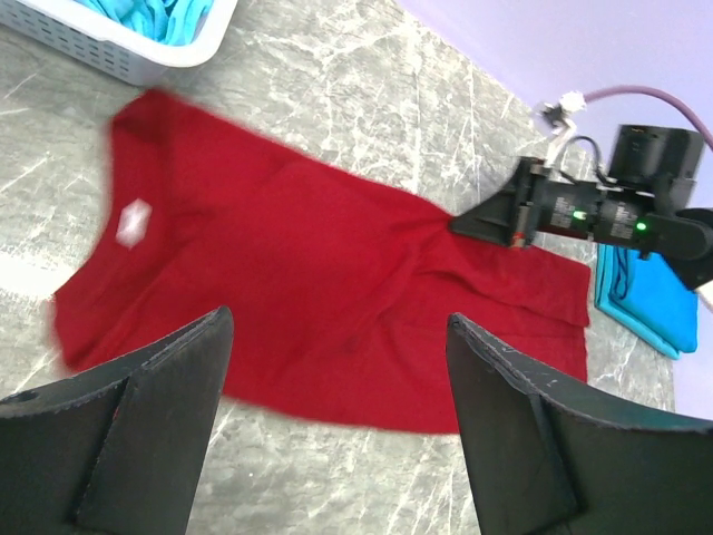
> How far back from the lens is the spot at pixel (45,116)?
About 33.0cm.
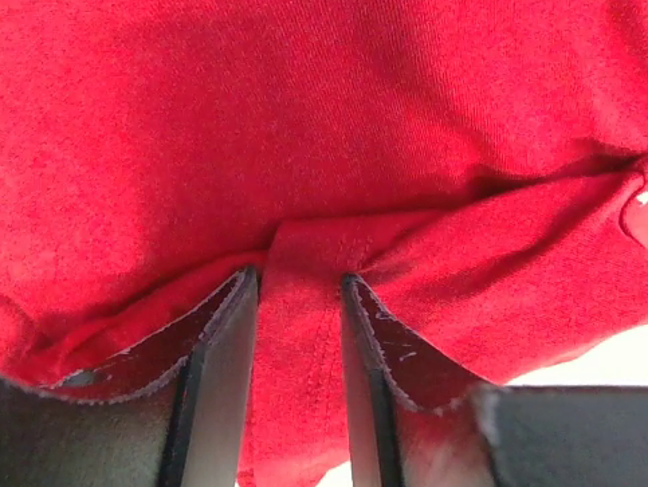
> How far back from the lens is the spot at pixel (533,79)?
About 12.4cm.
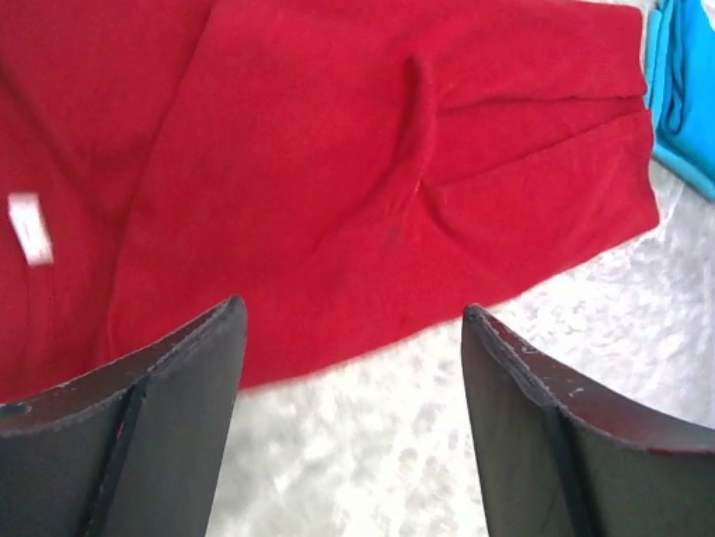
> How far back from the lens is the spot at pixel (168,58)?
About 29.7cm.
